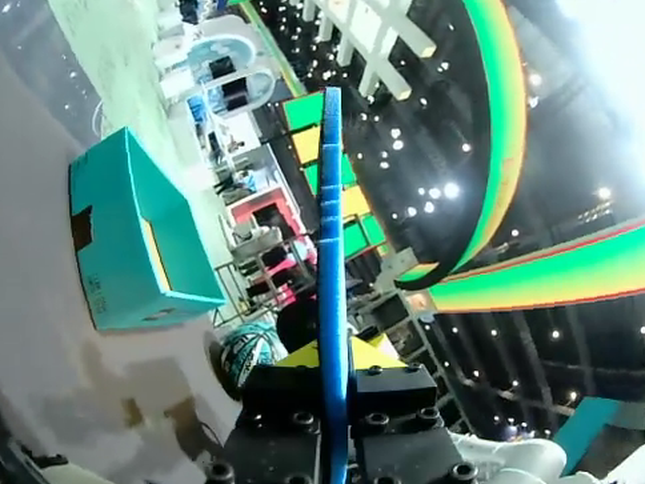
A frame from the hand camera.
Compute the depth of the teal box @ (131, 239) in camera coordinates. In millimetres, please. Digits only.
331
Compute the depth of the surface at (243, 31) in camera coordinates. In millimetres, please. Digits only.
4365
Compute the depth of the surface at (245, 56) in camera coordinates. In millimetres, please. Digits only.
4600
Compute the depth of the insole @ (332, 291) in camera coordinates. In millimetres, please. Digits only.
84
